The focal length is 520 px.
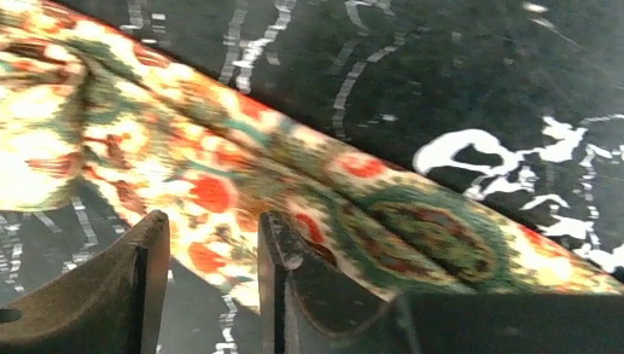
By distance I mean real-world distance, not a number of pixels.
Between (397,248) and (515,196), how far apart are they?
3.1cm

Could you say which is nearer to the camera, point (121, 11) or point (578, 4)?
point (578, 4)

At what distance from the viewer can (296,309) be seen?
8.0 centimetres

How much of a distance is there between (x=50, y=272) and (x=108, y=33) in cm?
14.6

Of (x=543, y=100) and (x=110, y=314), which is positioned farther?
(x=543, y=100)

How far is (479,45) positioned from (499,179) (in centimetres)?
3.2

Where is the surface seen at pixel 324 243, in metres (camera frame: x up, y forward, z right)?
(-0.018, 0.147, 0.003)

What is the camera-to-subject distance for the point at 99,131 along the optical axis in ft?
0.543

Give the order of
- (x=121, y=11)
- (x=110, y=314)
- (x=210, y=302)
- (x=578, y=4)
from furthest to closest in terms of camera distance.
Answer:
1. (x=210, y=302)
2. (x=121, y=11)
3. (x=578, y=4)
4. (x=110, y=314)

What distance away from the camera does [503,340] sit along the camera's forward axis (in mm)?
35

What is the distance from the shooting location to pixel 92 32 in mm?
150

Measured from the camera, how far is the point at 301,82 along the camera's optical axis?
13.5cm

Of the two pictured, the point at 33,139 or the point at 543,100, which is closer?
the point at 543,100

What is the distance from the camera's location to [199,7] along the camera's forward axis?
0.136 meters

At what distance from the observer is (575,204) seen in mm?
124

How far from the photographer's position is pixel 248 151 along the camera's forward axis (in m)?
0.149

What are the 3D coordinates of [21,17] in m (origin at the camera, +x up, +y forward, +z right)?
(0.047, 0.143, -0.086)

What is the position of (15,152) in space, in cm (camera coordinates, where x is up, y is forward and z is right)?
(0.7, 15.1, -9.2)

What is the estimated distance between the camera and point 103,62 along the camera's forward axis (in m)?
0.154

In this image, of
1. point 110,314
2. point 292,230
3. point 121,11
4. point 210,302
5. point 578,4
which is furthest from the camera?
point 210,302

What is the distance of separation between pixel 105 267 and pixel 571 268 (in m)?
0.103

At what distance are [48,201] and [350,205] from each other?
10.3 centimetres

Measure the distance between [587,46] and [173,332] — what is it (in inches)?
7.22
